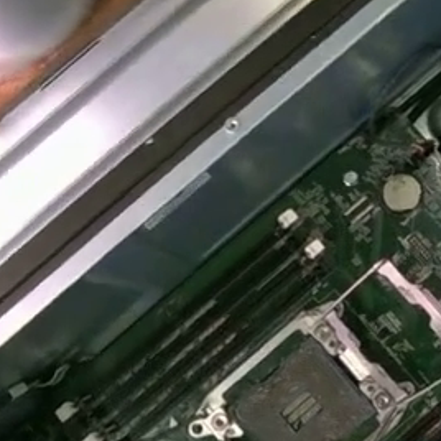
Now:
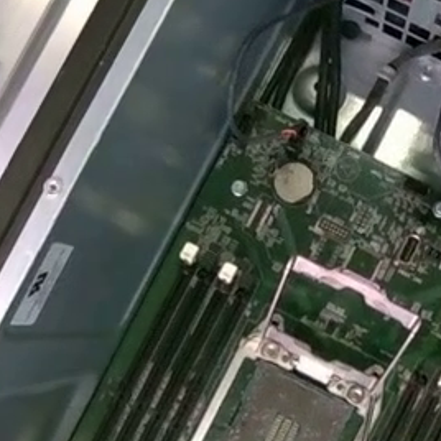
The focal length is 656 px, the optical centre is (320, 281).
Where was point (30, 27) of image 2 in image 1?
out of view
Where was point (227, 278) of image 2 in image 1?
[312, 254]
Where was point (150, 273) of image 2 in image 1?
[244, 223]
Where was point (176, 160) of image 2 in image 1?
[315, 135]
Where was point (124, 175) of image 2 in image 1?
[275, 133]
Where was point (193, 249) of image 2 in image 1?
[292, 216]
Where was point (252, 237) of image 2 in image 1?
[345, 226]
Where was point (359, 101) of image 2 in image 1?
out of view
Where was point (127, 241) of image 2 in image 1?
[239, 187]
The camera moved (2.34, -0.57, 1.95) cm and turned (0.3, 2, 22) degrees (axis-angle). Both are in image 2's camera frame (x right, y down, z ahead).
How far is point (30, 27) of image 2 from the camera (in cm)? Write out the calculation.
Same point in image 1: out of view, so can't triangulate
Estimated depth ≈ 35.4 cm
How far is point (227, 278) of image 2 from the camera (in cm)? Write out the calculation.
Same point in image 1: (312, 254)
Lens distortion: small
With the camera's turn undone = (312, 254) rotated by (-0.3, -2, -22) degrees = (281, 267)
Shift in x = 281 − 227 = 54 px
Pixels from centre = 281 − 320 = -39 px
Depth = (focal length × move right − pixels from centre × move ahead) / shift = (656 × 2.34 − (-39) × 1.95) / 54 = (1535.04 − (-76.05)) / 54 = 1611.09 / 54 = 29.8 cm
